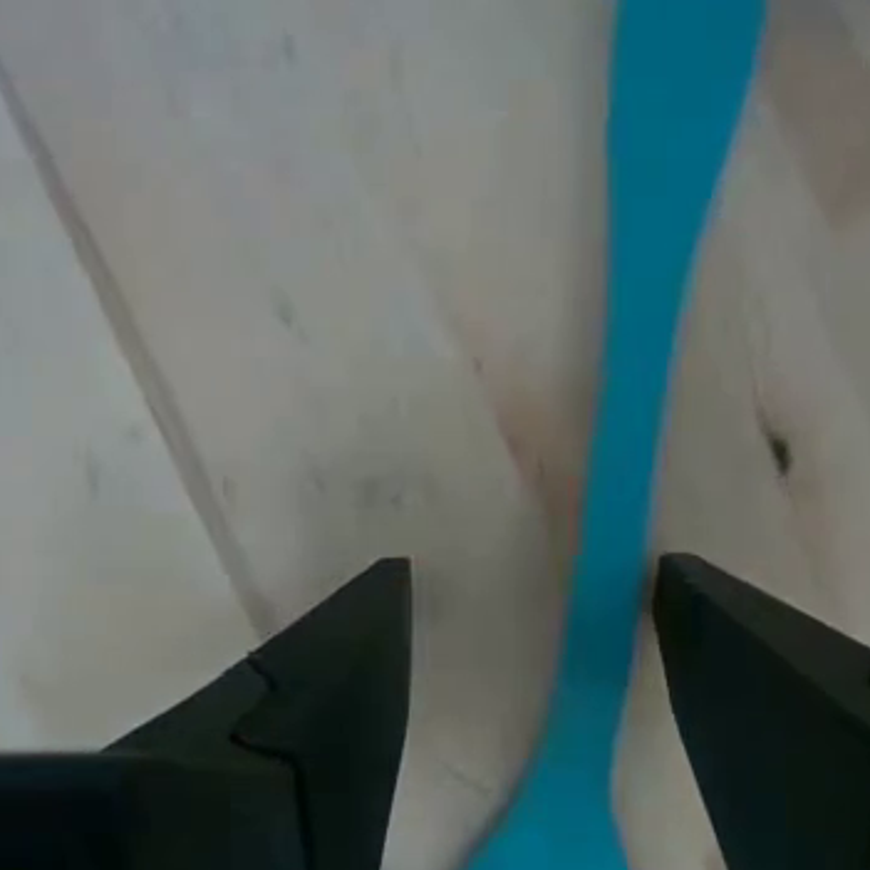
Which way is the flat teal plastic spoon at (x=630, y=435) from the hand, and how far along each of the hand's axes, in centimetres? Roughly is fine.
In the tool frame, the flat teal plastic spoon at (x=630, y=435) is offset from the fingertips by 1 cm right, 2 cm up and 1 cm forward.
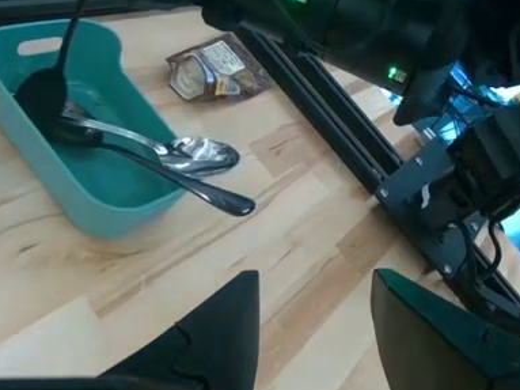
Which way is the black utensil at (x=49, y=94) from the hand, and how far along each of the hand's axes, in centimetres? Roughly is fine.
In the tool frame, the black utensil at (x=49, y=94) is offset from the fingertips by 18 cm left, 3 cm up and 22 cm forward.
